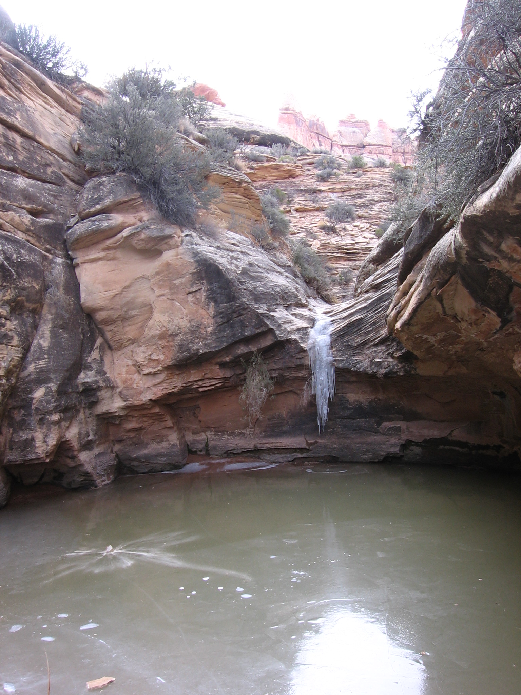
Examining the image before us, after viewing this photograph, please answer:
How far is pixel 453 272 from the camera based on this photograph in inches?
195

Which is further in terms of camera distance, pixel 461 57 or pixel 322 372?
pixel 322 372

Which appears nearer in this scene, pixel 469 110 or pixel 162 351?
pixel 469 110

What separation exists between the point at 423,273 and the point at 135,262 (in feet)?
16.4

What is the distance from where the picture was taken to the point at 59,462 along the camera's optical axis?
7672 millimetres

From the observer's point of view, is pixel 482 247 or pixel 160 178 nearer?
pixel 482 247

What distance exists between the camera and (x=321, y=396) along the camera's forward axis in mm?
8422

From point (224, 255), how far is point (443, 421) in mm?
4977

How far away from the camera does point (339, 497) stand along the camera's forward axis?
6848 millimetres

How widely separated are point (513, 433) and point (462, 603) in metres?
4.38

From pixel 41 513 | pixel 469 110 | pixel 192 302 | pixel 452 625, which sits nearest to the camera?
pixel 452 625

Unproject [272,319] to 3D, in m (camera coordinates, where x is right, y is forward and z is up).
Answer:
(0.22, 8.34, 0.50)

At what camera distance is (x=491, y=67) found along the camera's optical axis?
4.46 metres

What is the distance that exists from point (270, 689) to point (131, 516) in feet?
13.1

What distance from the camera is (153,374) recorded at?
27.2 ft

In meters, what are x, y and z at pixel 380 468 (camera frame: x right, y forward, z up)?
(2.13, 8.24, -2.15)

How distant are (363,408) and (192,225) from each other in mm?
4740

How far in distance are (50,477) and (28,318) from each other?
2.69 metres

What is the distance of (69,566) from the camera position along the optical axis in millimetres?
4949

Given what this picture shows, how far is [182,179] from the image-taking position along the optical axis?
9047 millimetres

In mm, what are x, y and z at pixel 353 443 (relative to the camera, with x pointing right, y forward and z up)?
(1729, 8594, -1773)

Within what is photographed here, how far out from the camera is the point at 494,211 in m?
3.58

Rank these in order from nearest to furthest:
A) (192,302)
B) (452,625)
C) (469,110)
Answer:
(452,625), (469,110), (192,302)
